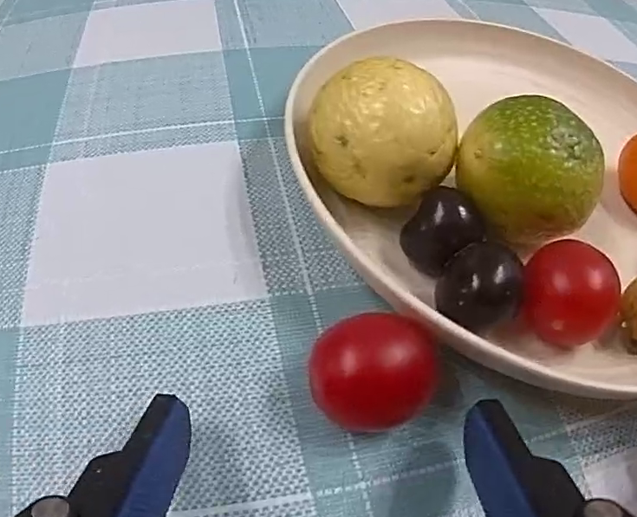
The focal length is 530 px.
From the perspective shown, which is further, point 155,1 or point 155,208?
point 155,1

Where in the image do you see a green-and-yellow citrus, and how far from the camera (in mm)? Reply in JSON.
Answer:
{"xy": [530, 167], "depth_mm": 139}

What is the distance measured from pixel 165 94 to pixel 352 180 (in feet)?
0.370

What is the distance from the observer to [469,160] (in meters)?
0.149

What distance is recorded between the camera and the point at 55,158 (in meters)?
0.190

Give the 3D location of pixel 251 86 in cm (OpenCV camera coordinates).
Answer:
(-3.0, -7.7, 22.9)

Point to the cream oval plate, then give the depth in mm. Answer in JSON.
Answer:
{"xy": [512, 40], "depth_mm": 238}

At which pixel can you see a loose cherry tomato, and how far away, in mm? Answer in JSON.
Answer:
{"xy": [374, 369], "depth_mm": 115}

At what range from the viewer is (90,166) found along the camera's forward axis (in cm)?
18.8

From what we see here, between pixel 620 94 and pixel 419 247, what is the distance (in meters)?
0.163

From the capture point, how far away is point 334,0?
0.300 metres

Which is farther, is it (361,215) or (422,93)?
(361,215)

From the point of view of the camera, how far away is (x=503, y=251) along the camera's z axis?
0.136 m

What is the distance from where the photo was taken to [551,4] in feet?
1.149

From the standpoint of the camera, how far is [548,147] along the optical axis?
13.8cm

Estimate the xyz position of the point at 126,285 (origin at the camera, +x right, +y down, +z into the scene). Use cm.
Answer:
(-5.9, 0.8, 15.5)

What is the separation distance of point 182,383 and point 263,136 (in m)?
0.108

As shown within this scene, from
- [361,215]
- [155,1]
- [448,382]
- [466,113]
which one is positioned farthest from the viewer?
[155,1]

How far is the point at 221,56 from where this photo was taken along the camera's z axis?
9.65 inches

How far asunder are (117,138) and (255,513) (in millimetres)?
151

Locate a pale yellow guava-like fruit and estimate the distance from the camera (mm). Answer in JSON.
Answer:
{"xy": [382, 130], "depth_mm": 144}
